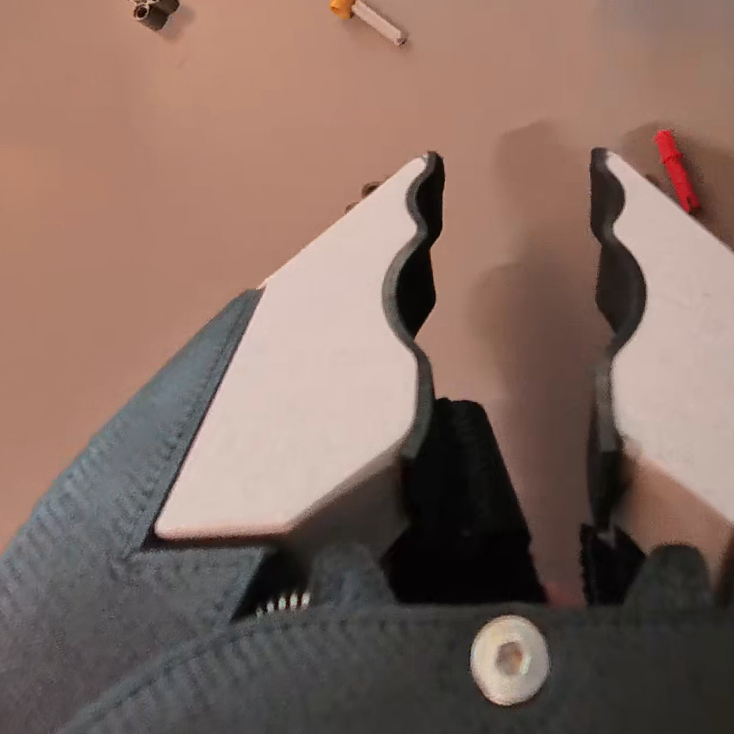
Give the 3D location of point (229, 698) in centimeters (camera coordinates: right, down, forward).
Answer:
(-0.9, 2.3, 5.8)

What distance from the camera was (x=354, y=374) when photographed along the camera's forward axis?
84mm

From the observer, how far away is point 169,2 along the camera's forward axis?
0.761 ft

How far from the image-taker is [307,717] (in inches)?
2.18

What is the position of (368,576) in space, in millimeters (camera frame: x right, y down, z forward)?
(1, 18, 65)

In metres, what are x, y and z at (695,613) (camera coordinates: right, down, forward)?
(0.028, 0.020, 0.053)

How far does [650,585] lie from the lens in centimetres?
5.9

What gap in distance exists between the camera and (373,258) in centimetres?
10.1

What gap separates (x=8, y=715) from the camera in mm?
65

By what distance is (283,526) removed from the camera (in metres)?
0.071

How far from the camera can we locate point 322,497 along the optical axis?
2.84 inches

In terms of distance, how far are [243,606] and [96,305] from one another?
0.644 feet

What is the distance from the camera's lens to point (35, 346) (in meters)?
0.253
